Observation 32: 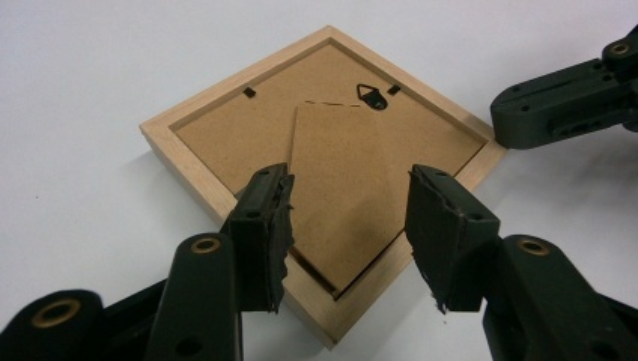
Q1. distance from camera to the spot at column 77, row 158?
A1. 0.167 m

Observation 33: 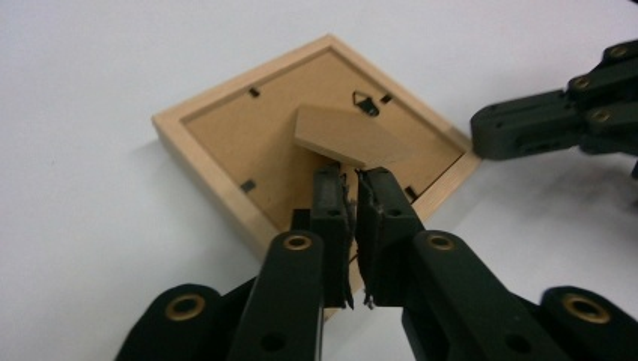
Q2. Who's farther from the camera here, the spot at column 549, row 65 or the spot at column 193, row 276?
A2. the spot at column 549, row 65

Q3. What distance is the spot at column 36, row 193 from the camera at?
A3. 0.160 m

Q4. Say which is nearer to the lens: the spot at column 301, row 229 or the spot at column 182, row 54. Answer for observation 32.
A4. the spot at column 301, row 229

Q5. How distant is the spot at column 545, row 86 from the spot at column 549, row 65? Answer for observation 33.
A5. 0.032 m

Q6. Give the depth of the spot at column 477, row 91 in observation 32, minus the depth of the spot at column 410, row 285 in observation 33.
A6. 0.136 m

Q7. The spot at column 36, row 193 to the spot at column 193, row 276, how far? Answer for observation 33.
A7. 0.091 m

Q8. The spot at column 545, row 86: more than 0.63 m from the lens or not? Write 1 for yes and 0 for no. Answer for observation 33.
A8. 0

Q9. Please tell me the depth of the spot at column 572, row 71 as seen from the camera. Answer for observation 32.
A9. 0.129 m

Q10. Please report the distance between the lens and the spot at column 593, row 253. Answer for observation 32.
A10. 0.156 m

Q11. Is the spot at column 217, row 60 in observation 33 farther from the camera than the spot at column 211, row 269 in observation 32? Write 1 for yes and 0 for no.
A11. 1

